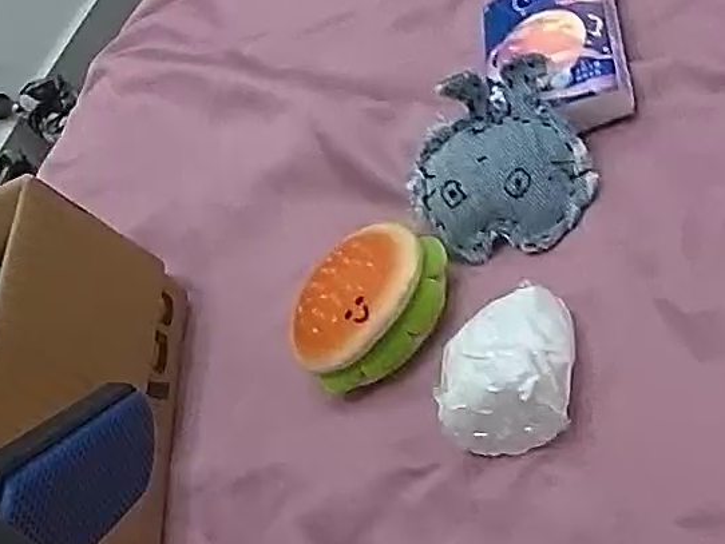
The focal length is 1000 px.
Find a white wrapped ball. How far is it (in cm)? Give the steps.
Position in the image: (510, 368)
Edges: (496, 457), (512, 291)
Size in pixels = √((512 − 496)² + (457 − 291)²) = 167 px
Actual size ≈ 4.9 cm
Depth = focal length × actual size ÷ size in pixels = 1000 × 4.9 ÷ 167 = 29.3 cm
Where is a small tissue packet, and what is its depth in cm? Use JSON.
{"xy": [559, 38], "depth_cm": 35.4}
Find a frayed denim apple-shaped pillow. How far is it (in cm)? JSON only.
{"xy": [503, 187], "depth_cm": 32.7}
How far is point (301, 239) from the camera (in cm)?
39.0
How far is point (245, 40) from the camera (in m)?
0.50
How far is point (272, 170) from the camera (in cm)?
41.7
